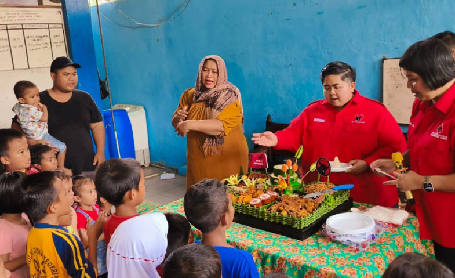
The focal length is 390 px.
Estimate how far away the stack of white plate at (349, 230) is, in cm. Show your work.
Opposite edges: (324, 228), (375, 228)
Actual size ≈ 25.1 cm
Apparent size = 375 - 324 = 51 px
Depth = focal length × actual size / apparent size = 390 × 25.1 / 51 = 191.9 cm
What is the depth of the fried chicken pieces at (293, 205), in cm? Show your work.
Opposite edges: (267, 209), (319, 202)
Actual size ≈ 27.5 cm
Apparent size = √((319 - 267)² + (209 - 202)²) = 52 px
Depth = focal length × actual size / apparent size = 390 × 27.5 / 52 = 206.2 cm
